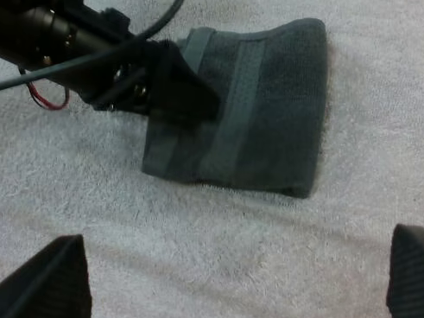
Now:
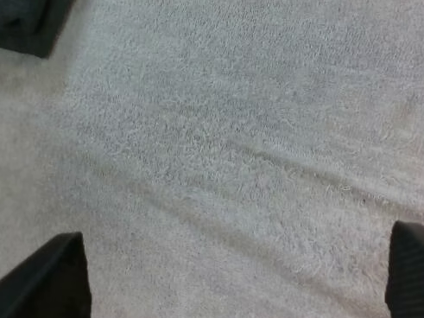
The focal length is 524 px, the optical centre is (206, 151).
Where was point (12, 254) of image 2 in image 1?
out of view
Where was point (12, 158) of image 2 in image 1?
out of view
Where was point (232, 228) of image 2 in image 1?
[130, 251]
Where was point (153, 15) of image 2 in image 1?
hidden
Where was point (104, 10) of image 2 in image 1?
[0, 64]
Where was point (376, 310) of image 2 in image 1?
[259, 306]
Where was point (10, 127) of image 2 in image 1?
out of view
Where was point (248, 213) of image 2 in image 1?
[144, 235]
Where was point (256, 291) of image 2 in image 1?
[154, 306]
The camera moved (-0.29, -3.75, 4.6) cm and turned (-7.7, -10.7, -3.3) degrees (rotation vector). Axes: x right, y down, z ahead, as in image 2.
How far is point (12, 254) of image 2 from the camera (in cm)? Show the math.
In image 1: out of view, so can't triangulate
Estimated depth ≈ 48.6 cm
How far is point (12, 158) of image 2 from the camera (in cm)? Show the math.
In image 1: out of view, so can't triangulate
Estimated depth ≈ 52.1 cm
